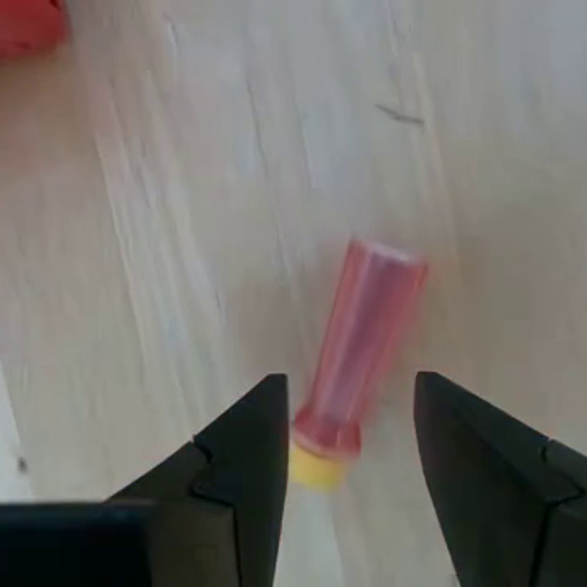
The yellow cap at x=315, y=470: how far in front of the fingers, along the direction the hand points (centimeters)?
1.6 centimeters
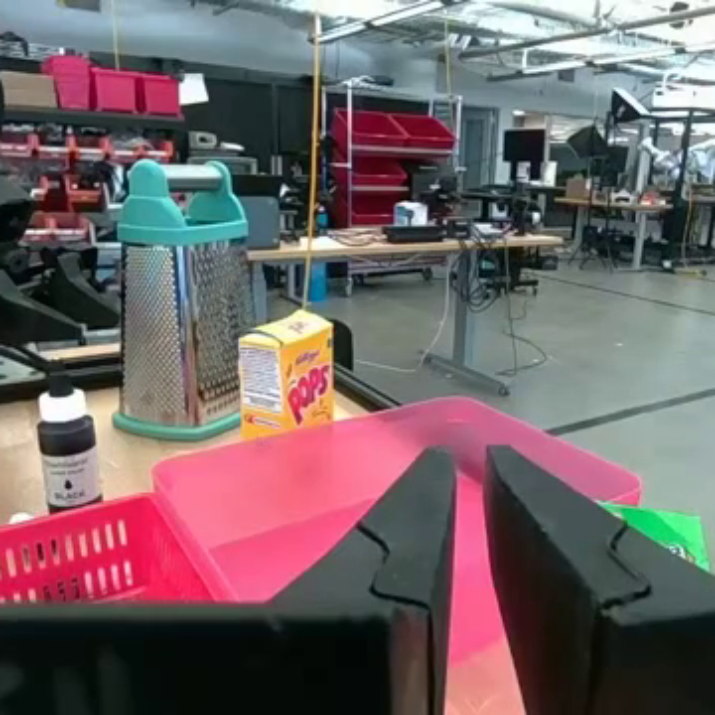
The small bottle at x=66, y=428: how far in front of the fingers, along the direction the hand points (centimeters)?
27.8 centimeters
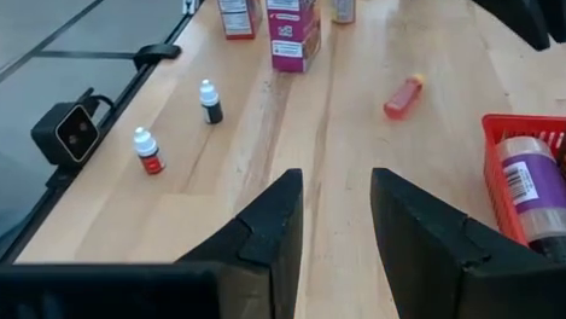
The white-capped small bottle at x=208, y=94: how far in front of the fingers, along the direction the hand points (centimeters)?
28.2 centimeters
